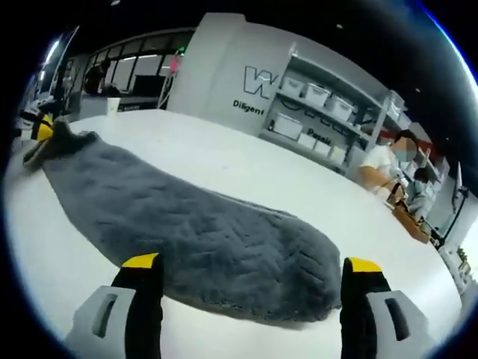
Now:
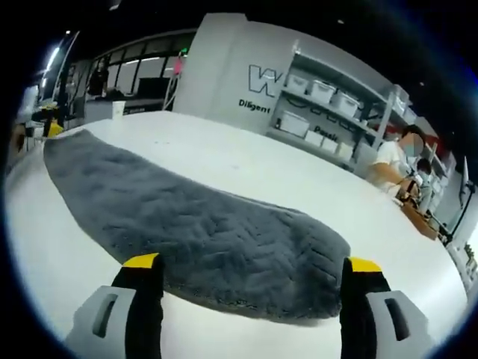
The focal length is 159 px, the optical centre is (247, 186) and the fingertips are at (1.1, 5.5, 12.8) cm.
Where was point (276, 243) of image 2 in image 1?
[264, 244]
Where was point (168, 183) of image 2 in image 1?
[159, 181]
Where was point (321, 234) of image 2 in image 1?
[310, 237]
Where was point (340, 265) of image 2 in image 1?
[329, 267]
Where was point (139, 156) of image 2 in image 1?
[131, 154]
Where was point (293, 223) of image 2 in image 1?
[282, 225]
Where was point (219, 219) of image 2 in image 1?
[208, 219]
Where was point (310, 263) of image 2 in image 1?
[297, 266]
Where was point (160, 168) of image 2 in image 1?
[152, 166]
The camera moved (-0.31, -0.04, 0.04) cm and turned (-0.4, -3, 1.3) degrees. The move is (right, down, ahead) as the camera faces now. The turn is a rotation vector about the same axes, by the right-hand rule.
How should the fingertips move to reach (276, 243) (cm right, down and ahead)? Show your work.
Same point in image 1: (264, 244)
Lens distortion: small
Without the rotation = (264, 244) rotated by (0.4, 3, -1.3) degrees = (274, 243)
Disparity in x = 274 - 276 = -2 px, too small to triangulate
Depth by eye ≈ 17.8 cm
Right of the camera ≈ 3.4 cm
Down from the camera ≈ 6.8 cm
From the fingertips = (right, down, depth) - fingertips = (3.4, 6.8, 17.8) - (1.1, 5.5, 12.8) = (2.3, 1.3, 5.0) cm
Between the fingers? no
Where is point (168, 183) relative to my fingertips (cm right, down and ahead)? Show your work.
Same point in image 1: (159, 181)
Lens distortion: too large to triangulate
Depth by eye ≈ 20.8 cm
Right of the camera ≈ -11.4 cm
Down from the camera ≈ -0.4 cm
From the fingertips = (right, down, depth) - fingertips = (-11.4, -0.4, 20.8) - (1.1, 5.5, 12.8) = (-12.5, -5.9, 8.0) cm
Between the fingers? no
